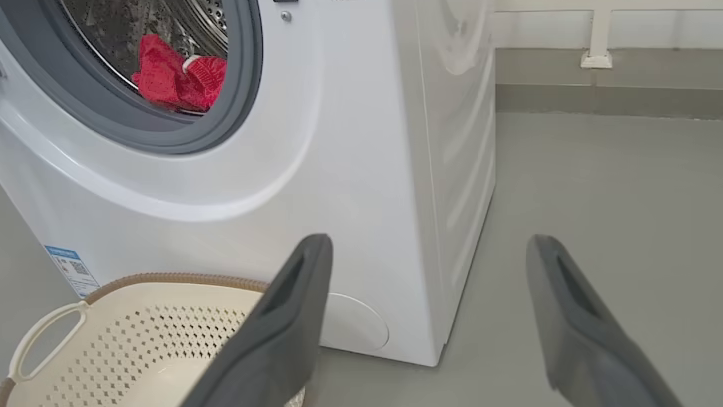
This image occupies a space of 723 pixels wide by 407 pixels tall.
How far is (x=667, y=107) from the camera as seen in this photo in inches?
37.32

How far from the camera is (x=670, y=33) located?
1.054 m

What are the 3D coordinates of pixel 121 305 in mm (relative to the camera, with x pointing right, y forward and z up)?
(-297, 644, -125)

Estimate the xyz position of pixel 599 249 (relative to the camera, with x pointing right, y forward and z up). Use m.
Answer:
(0.351, 0.702, -0.069)

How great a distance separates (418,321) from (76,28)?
0.514 metres

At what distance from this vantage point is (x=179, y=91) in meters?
0.578

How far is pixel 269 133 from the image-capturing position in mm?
477

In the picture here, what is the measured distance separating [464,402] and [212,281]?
32.7 cm

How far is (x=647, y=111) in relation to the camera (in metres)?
0.968

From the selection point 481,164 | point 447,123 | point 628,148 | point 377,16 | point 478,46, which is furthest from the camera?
point 628,148

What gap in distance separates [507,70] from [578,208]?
0.451 metres

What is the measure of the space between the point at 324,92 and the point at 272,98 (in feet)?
0.233

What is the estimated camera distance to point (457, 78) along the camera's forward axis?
51.4cm

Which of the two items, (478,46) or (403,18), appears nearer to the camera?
(403,18)

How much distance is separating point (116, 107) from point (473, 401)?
0.522m

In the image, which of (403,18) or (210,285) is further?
(210,285)

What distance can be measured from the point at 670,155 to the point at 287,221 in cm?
74.4

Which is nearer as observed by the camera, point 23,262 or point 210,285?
point 210,285

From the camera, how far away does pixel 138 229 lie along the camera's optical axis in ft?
2.047

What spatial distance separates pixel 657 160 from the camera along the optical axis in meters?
0.850

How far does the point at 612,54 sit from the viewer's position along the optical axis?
3.619ft

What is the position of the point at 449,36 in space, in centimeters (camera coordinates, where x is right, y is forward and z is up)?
(8.7, 47.4, 16.7)

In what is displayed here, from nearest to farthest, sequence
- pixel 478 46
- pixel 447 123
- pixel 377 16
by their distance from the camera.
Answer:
1. pixel 377 16
2. pixel 447 123
3. pixel 478 46
